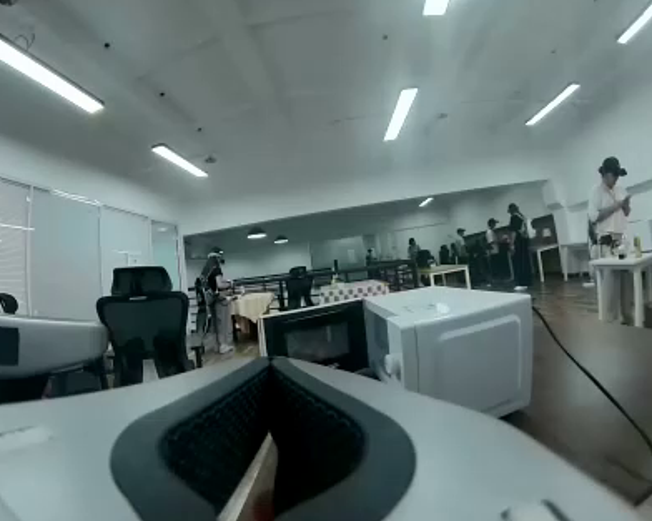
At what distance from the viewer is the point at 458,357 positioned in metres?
0.45

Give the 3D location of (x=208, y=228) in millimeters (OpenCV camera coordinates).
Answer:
(-2344, -620, 4650)

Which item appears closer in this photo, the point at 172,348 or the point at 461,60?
the point at 172,348

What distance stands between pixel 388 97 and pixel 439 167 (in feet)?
5.63

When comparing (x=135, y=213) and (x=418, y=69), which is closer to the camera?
(x=418, y=69)

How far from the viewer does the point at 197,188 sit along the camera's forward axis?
15.137ft

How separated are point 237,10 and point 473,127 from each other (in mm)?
4641

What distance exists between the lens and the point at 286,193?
4.59 metres

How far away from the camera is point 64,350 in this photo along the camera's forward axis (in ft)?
0.29

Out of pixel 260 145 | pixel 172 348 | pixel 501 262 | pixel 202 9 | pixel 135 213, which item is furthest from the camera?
pixel 501 262

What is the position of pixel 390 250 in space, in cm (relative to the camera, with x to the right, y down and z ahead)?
(142.6, -21.1, 563.9)

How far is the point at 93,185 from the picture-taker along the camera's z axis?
103.87 inches

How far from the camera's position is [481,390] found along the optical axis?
45.2cm

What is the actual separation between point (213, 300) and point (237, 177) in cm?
256.5

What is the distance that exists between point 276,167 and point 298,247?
1907 millimetres

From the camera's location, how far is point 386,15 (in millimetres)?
2050

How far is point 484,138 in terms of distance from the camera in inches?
173.99

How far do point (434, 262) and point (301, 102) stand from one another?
4251mm

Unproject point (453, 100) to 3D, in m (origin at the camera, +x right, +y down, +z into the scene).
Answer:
(2.198, -2.532, 3.572)

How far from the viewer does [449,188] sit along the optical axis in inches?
177.34

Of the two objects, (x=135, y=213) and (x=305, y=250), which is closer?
(x=135, y=213)

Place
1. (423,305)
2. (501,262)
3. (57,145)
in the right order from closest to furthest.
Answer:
(423,305), (57,145), (501,262)

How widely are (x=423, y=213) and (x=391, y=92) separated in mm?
2867
